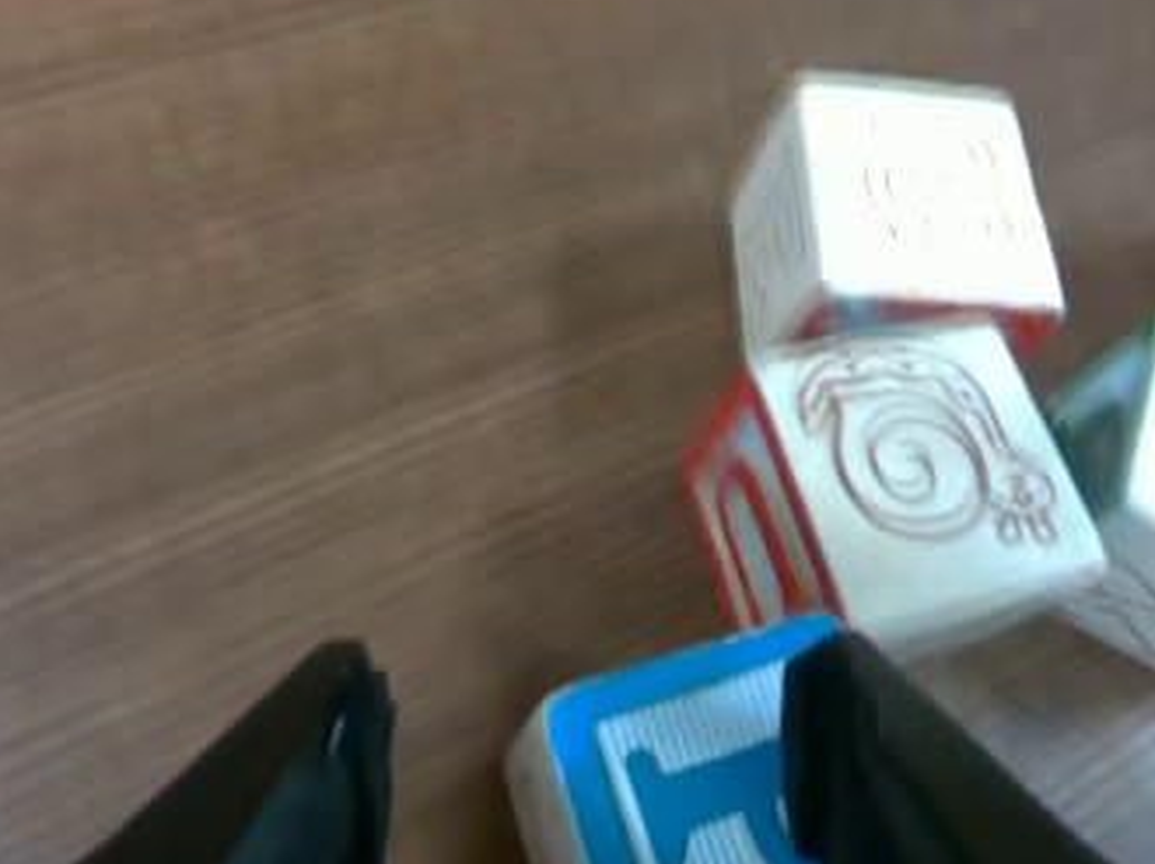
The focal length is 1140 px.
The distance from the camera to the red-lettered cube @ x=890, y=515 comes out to 0.118 m.
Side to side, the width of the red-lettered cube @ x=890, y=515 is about 0.041 m.
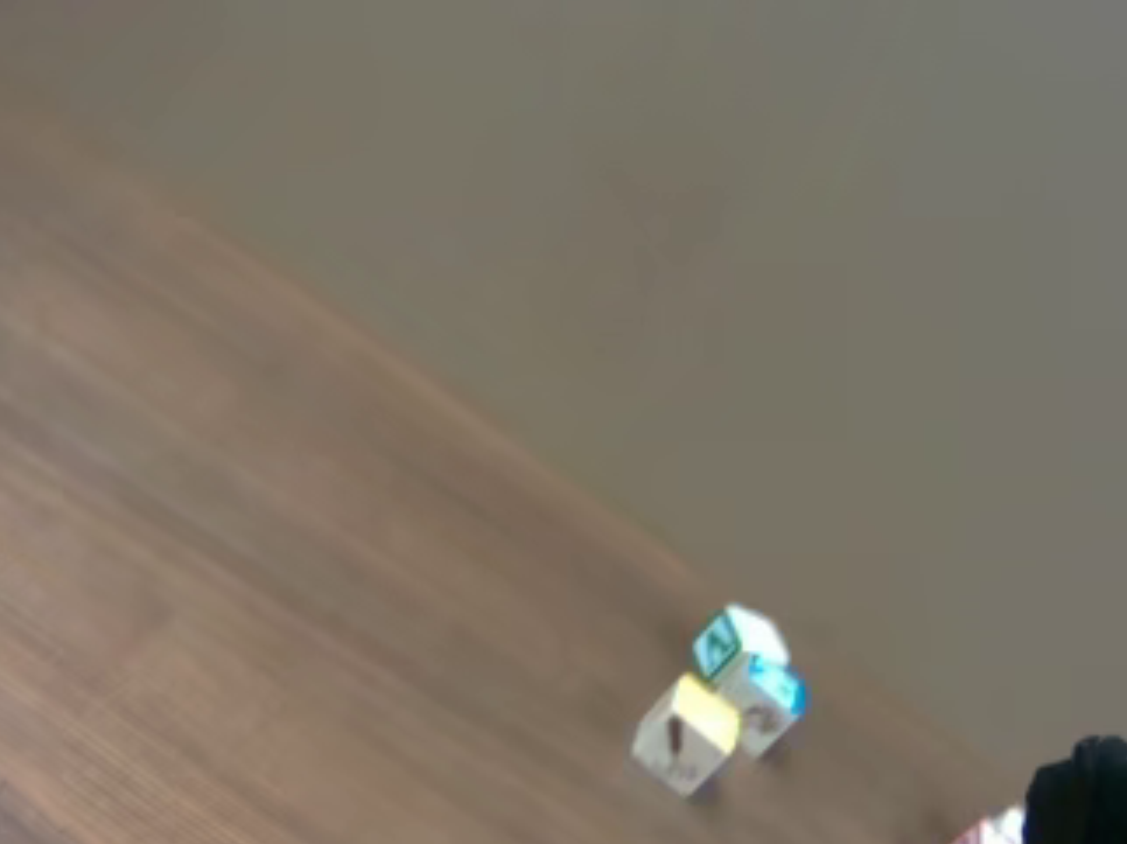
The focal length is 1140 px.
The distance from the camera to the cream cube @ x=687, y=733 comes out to 0.462 m.
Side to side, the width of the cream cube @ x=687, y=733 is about 0.033 m.
